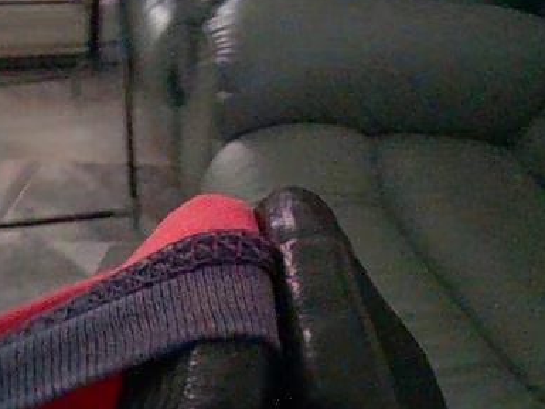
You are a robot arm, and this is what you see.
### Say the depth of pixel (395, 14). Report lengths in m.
In this image, the depth of pixel (395, 14) is roughly 0.836 m.

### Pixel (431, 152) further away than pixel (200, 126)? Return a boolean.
false

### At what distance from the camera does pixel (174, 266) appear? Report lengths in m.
Relative to the camera, pixel (174, 266) sits at a depth of 0.065 m.

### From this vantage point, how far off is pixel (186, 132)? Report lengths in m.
In camera coordinates, pixel (186, 132) has a depth of 1.103 m.

